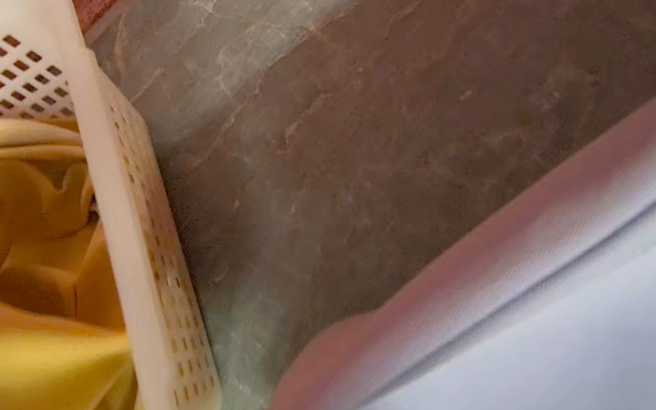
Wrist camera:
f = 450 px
<question>From the surface at (210, 207), how far is the surface at (3, 369), in cm? No need to be exact.</question>
<answer>about 15 centimeters</answer>
<question>Quick one: the surface at (204, 369) or the surface at (3, 369), which is farther out from the camera?</question>
<answer>the surface at (204, 369)</answer>
<question>in the picture how much farther away the surface at (493, 97) is than the surface at (81, 362)
(in cm) No need to be exact.</question>
<answer>about 7 centimeters</answer>
<question>Find the depth of the surface at (469, 225). (in cm) No need to be exact.</question>
<answer>about 24 centimeters</answer>
<question>Give the 3D distance separating the surface at (493, 97) and the surface at (226, 330). (in cm) No need to be exact.</question>
<answer>about 19 centimeters</answer>
<question>How far is the surface at (204, 369) from the surface at (81, 362), in cm? No need to be exact.</question>
<answer>about 8 centimeters</answer>
<question>I want to know how far the surface at (226, 330) is from the camera. (in cm) No need to be exact.</question>
<answer>about 27 centimeters</answer>
